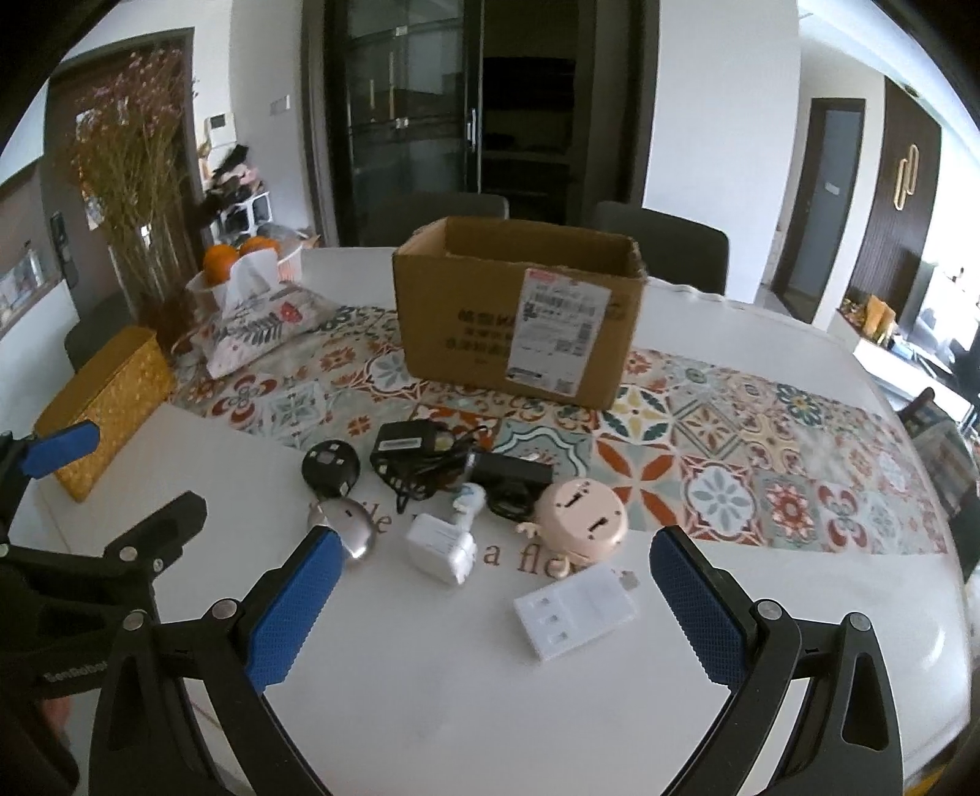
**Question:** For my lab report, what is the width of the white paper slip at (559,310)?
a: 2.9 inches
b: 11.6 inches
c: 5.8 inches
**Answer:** a

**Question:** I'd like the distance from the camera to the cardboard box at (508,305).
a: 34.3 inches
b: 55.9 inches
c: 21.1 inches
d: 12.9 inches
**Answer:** d

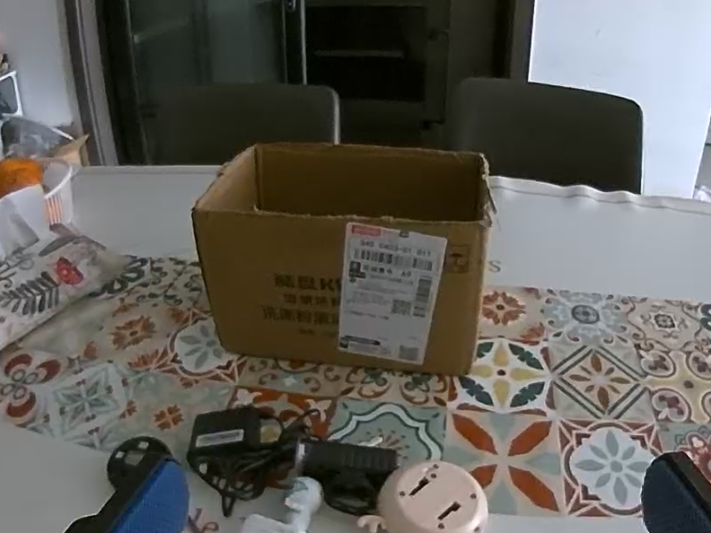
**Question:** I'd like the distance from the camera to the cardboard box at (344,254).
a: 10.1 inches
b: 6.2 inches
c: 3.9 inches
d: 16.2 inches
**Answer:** d

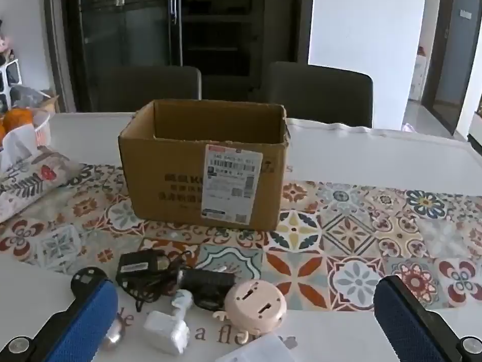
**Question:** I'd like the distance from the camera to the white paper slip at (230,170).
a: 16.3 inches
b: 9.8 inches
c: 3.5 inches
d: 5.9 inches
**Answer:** a

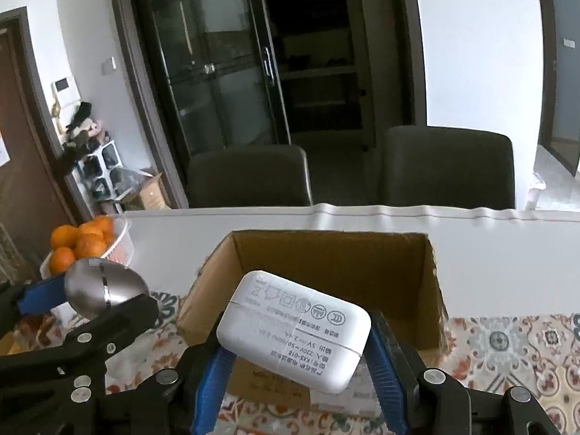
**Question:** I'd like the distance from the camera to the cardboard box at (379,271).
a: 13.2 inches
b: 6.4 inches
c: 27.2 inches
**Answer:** a

